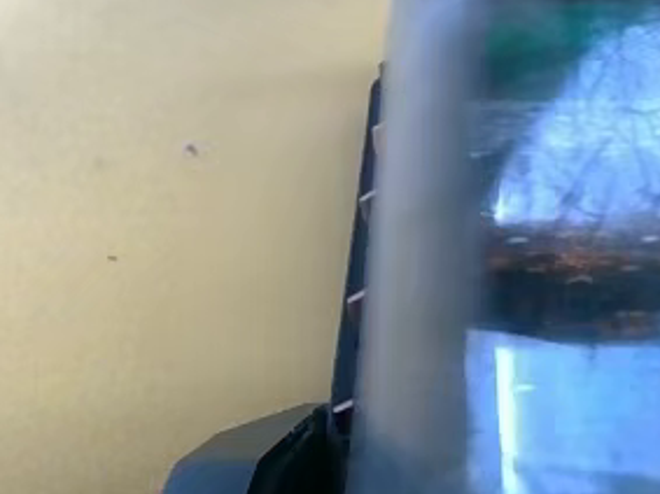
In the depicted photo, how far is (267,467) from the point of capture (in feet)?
0.24

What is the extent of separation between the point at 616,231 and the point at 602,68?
2.2 cm

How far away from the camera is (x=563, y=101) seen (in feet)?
0.29

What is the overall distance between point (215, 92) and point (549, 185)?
9.2 centimetres

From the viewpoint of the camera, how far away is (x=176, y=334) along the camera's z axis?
0.413ft

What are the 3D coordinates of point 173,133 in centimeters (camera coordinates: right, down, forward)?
(-2.5, -1.8, 15.7)

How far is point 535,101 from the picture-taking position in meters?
0.09

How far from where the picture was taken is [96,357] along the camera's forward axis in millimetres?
126

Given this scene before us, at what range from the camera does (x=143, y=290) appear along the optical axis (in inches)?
5.24

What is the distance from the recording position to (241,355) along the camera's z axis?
121mm

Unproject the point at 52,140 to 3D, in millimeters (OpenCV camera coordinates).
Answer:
(-45, -17, 163)

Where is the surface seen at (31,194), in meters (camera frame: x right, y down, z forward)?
(-0.046, -0.008, 0.153)

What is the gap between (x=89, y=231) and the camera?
5.68 inches

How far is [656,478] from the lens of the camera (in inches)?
2.47
